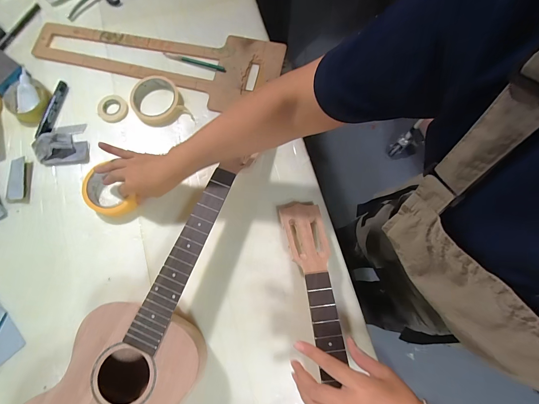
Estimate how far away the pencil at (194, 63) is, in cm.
54.3
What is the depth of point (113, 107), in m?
0.518
